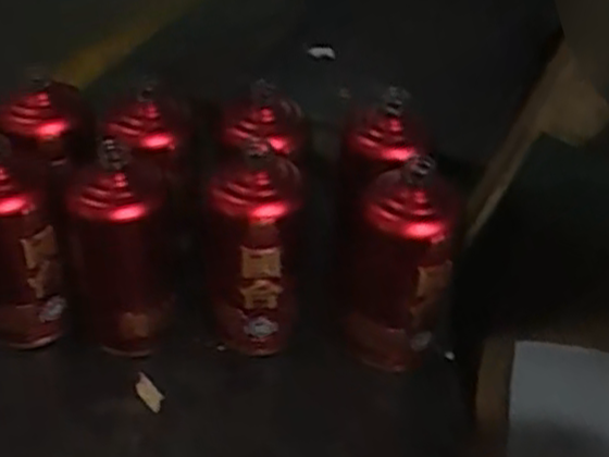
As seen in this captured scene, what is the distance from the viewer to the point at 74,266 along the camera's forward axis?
66.4 centimetres

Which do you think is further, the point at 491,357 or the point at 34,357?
the point at 491,357

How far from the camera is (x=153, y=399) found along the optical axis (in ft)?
2.178

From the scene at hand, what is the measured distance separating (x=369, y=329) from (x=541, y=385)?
56.5 cm

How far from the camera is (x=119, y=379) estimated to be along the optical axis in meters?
0.684

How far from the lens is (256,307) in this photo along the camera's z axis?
66.3 cm

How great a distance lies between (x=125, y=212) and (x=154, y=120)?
11.8 cm

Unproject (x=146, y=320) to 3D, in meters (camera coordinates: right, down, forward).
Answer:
(-0.132, 0.077, 0.678)

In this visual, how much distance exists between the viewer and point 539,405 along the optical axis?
1.113 meters

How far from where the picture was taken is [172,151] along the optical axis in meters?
0.680

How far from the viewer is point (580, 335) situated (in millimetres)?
1224

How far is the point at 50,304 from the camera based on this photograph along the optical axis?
0.679 m

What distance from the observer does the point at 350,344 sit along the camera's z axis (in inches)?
25.60

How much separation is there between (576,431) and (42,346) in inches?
29.24

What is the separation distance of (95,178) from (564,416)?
0.762m

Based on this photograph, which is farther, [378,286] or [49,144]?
[49,144]

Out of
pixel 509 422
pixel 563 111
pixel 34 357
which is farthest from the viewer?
pixel 509 422

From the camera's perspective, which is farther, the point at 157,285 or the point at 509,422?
the point at 509,422

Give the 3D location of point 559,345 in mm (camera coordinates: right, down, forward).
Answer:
(360, 166, 1183)

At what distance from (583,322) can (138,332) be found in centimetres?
77.2

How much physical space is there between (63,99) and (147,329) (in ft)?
0.773

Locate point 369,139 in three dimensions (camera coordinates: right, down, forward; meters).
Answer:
(0.054, -0.074, 0.693)

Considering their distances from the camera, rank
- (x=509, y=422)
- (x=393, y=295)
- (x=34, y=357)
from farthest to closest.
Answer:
(x=509, y=422), (x=34, y=357), (x=393, y=295)
